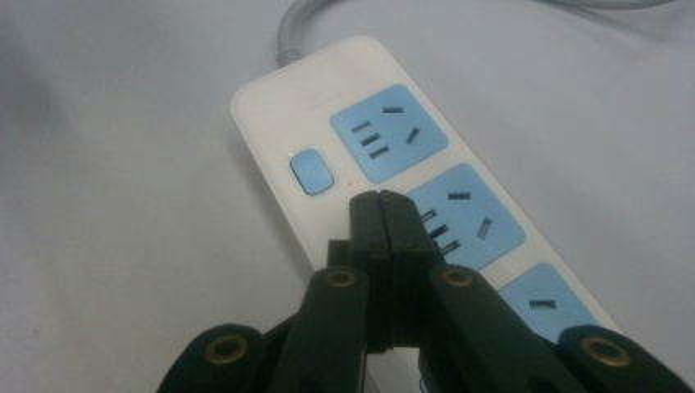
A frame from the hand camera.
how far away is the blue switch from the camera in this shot About 128 millimeters
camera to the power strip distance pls About 127 millimeters
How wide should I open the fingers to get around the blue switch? About 11 millimeters
